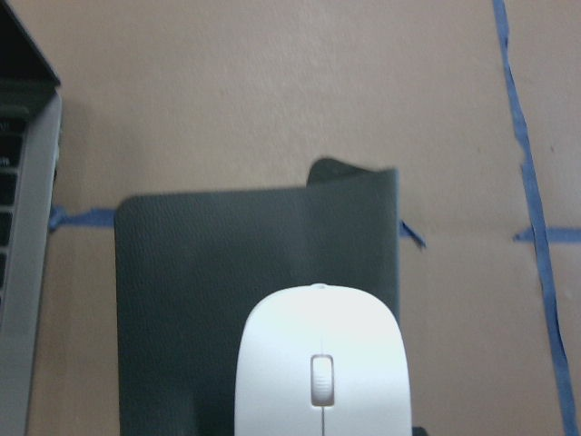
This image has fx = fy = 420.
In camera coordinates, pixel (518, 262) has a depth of 25.2 cm.
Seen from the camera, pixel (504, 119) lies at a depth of 27.9 cm.
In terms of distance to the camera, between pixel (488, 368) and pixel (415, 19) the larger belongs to pixel (415, 19).
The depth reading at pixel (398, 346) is 13.2 cm.
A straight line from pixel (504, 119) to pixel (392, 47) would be 8.8 cm long.
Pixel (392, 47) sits 27.6 cm from the camera.
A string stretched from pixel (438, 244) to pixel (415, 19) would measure 15.7 cm.
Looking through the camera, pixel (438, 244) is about 24.4 cm away.
